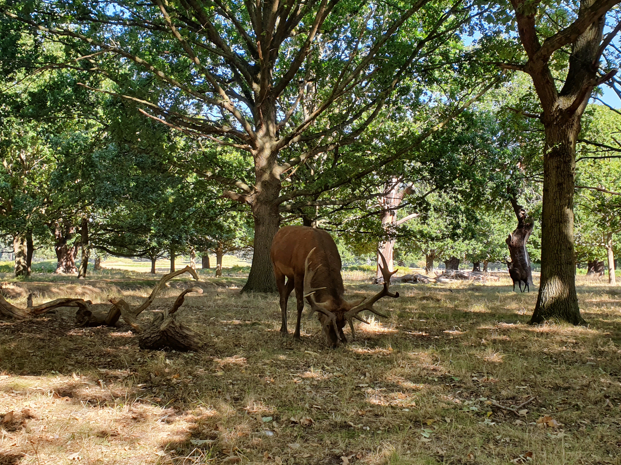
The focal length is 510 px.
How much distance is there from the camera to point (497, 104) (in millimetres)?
38432

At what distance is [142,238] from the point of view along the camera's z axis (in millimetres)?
35779

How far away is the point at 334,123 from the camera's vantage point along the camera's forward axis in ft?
56.8

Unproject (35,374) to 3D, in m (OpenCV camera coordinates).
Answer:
(-3.26, 1.69, 6.31)

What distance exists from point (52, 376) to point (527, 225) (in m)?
19.8

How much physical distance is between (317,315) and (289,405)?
302cm

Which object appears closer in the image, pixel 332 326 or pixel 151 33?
pixel 332 326

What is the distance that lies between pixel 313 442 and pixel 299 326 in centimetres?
440

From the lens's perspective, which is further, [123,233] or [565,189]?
[123,233]

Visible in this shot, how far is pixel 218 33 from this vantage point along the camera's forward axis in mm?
16003

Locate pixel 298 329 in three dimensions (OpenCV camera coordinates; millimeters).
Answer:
(-205, 1720, 9234)

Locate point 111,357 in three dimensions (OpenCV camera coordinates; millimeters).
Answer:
(-2828, 1783, 7513)

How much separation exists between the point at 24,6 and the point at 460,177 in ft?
45.7

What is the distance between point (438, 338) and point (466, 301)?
6.66 metres

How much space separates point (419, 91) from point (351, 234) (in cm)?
644

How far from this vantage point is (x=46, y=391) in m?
5.69

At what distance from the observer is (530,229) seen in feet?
72.6

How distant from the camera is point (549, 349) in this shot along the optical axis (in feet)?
26.6

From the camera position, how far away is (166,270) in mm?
69424

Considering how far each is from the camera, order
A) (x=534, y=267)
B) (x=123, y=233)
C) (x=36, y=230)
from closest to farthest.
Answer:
1. (x=36, y=230)
2. (x=123, y=233)
3. (x=534, y=267)

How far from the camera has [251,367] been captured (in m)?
7.24

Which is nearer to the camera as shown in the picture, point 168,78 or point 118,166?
point 168,78

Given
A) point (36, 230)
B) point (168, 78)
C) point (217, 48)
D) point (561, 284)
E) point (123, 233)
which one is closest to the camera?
point (561, 284)
